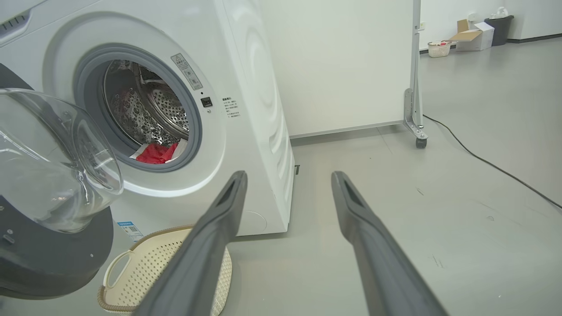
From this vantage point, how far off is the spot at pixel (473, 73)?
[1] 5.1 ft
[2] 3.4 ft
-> 1
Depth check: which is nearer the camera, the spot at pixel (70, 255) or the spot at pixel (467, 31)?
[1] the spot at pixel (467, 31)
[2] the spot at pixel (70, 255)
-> 2
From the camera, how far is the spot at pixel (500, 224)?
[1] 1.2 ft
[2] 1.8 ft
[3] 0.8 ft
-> 2
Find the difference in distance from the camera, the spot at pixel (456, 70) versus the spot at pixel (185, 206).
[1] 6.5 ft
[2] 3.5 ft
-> 2
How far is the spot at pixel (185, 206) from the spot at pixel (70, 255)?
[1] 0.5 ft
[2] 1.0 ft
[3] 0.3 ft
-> 2
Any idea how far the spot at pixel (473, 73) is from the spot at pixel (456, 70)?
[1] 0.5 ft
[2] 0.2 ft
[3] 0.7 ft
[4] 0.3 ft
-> 1
